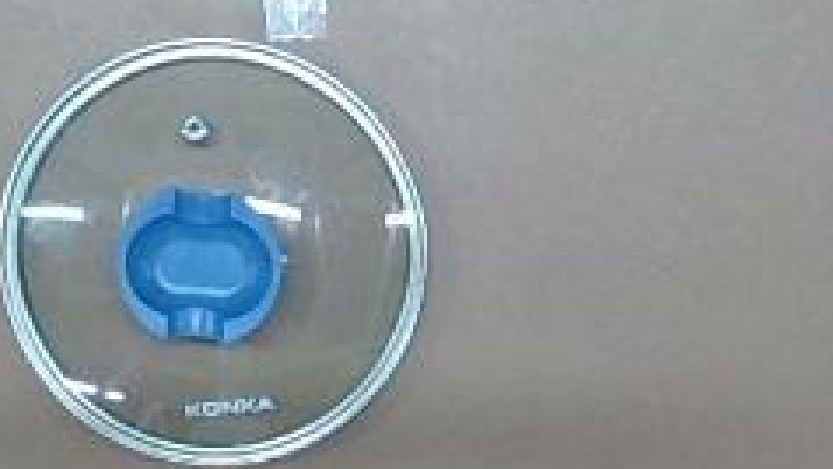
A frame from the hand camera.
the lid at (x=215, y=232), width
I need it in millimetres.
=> It measures about 170 mm.
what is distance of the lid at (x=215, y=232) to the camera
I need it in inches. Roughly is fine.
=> Roughly 20 in.
